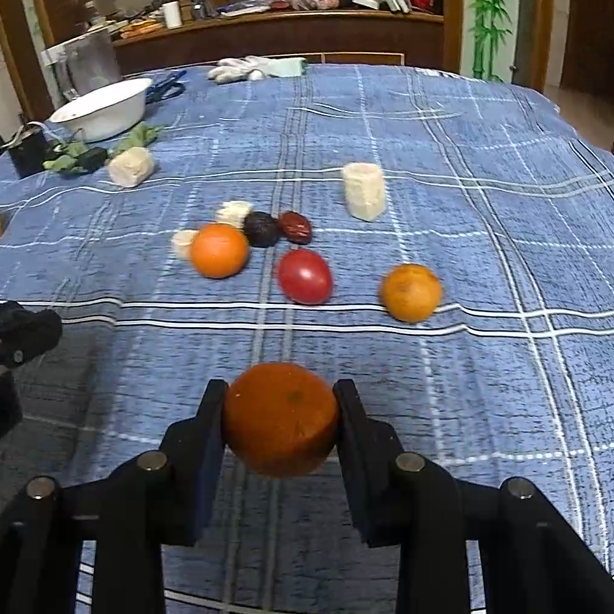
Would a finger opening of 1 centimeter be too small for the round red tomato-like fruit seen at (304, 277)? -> Yes
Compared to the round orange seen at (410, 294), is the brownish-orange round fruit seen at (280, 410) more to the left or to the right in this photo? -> Left
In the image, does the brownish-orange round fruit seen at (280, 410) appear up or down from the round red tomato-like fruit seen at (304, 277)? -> Down
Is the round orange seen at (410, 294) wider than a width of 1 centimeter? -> Yes
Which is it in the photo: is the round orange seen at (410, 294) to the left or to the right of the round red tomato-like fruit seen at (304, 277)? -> Right
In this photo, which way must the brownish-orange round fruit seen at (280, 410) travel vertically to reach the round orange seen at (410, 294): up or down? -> Up
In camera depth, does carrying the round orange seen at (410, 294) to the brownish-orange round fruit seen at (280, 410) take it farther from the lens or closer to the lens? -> Closer
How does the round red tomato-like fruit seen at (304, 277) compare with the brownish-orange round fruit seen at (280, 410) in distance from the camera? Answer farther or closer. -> Farther
